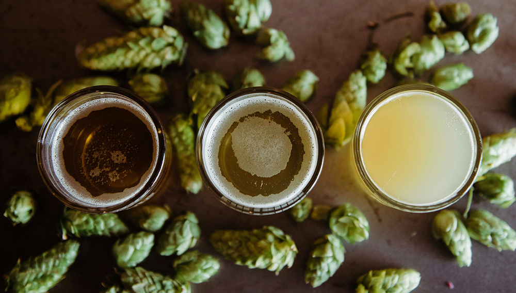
1. I need to know if the milky yellow liquid is closer than 30cm to the camera.
yes
2. How far does the cloudy pale beer at (260, 151) lie from the point of view of this shot? Use a full sentence.
The distance between the lens and the cloudy pale beer at (260, 151) is 19.9cm.
3. Compute the depth of pixel (12, 2) in camera coordinates. Tell me briefly.
Pixel (12, 2) sits 23.2cm from the camera.
4. what depth is the green hop cone at (135, 50) at
Use a full sentence.
Along the camera's viewing axis, the green hop cone at (135, 50) is 21.5cm out.
5. distance from camera to the pale green hop cone at (324, 260)? Use a full sentence.
The distance between the lens and the pale green hop cone at (324, 260) is 21.6cm.
6. Based on this photo, what's the distance between the green hop cone at (135, 50) and the pale green hop cone at (324, 260)? Use a full sentence.
The distance separating the green hop cone at (135, 50) and the pale green hop cone at (324, 260) is roughly 15.8cm.
